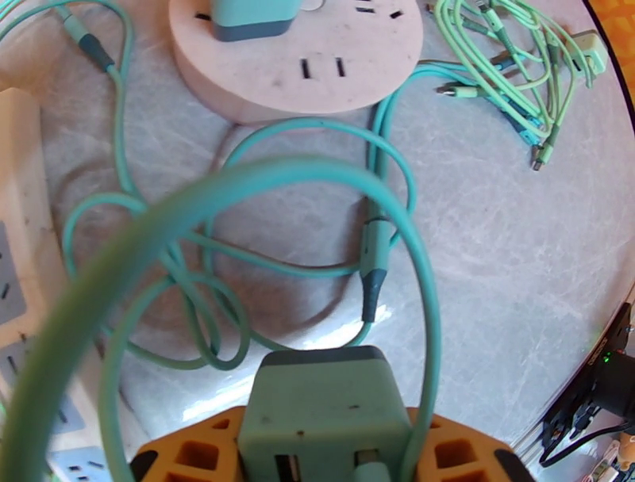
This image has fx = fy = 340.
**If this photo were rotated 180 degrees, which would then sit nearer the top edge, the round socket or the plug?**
the plug

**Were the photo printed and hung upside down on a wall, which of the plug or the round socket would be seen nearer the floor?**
the round socket

